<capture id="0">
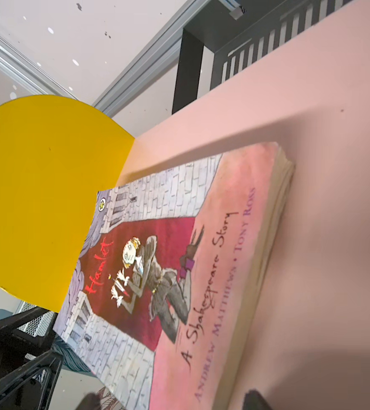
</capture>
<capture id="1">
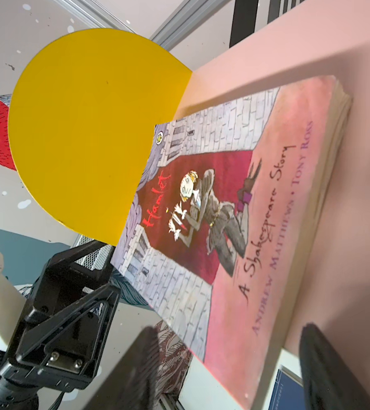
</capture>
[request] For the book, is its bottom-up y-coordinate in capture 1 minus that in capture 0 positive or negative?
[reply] positive
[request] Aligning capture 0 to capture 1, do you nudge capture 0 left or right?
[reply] right
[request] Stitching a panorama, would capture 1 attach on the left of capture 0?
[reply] yes
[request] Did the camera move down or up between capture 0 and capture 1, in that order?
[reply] down
